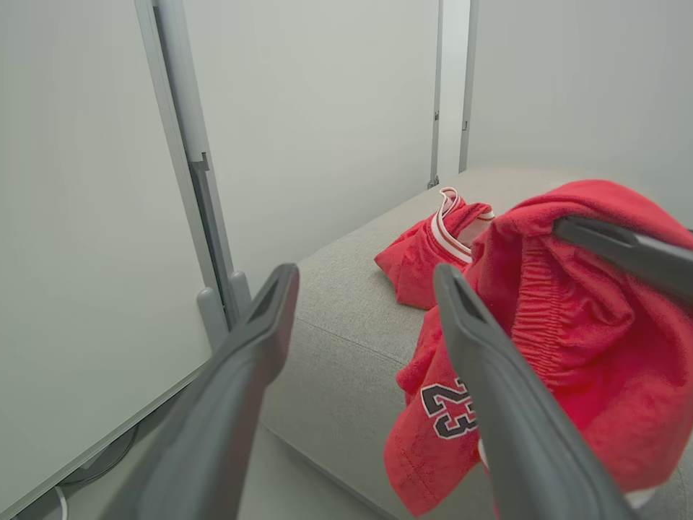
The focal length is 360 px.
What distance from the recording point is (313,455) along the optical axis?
50.5cm

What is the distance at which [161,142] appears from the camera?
600mm

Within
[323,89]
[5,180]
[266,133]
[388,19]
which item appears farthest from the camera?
[388,19]

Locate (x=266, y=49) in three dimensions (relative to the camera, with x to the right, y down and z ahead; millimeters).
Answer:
(-160, -425, 707)

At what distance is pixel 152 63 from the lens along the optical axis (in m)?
0.56

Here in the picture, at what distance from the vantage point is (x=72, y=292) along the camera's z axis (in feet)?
1.80

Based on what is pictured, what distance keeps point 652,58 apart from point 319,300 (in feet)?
3.64

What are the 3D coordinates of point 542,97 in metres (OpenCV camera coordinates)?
(0.637, -0.529, 1.070)

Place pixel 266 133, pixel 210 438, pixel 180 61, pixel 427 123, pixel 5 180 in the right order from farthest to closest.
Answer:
1. pixel 427 123
2. pixel 266 133
3. pixel 180 61
4. pixel 5 180
5. pixel 210 438

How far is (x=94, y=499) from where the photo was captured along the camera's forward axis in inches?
24.16

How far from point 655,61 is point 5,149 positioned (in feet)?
4.51

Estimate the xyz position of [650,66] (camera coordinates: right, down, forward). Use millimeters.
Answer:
(827, -531, 850)

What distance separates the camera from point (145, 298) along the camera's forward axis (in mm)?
643

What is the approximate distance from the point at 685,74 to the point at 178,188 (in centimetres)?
125.0

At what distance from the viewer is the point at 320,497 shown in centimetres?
58.3

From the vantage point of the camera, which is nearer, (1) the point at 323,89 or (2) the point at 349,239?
(2) the point at 349,239

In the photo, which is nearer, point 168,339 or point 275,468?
point 275,468

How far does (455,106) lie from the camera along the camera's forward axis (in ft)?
4.26

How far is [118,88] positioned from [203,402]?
0.62 m

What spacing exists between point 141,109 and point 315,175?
16.71 inches

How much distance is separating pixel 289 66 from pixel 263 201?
0.30 m

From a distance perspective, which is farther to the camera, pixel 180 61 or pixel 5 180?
pixel 180 61

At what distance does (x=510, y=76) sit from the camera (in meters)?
1.11
